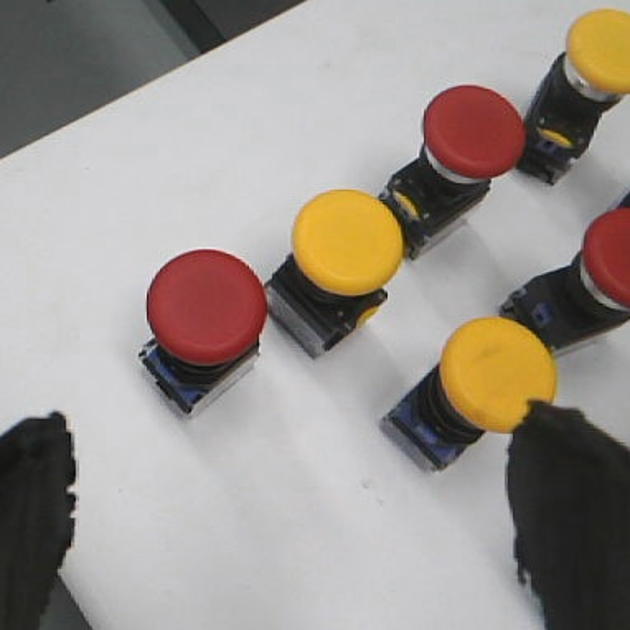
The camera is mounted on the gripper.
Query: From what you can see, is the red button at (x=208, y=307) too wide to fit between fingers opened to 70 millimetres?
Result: no
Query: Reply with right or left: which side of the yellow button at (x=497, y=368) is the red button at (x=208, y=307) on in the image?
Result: left
